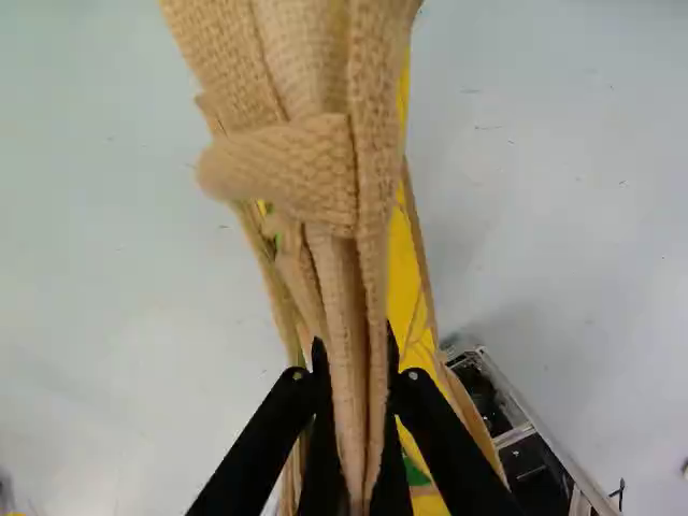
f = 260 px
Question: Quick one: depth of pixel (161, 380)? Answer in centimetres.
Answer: 74.0 cm

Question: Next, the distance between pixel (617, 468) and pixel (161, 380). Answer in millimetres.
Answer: 1413 mm

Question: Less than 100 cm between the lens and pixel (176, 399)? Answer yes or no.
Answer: Yes

